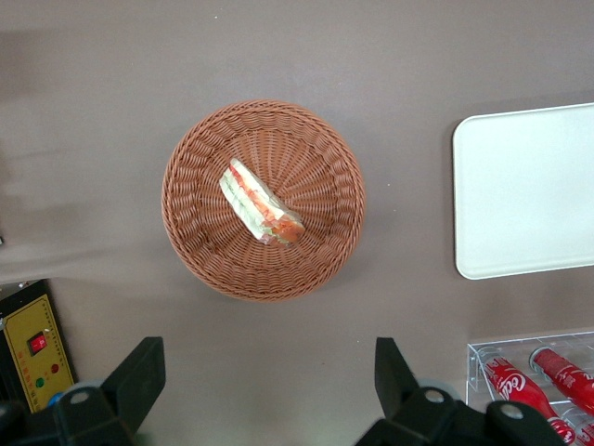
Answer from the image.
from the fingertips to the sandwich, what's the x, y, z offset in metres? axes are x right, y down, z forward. -0.039, -0.082, 0.304
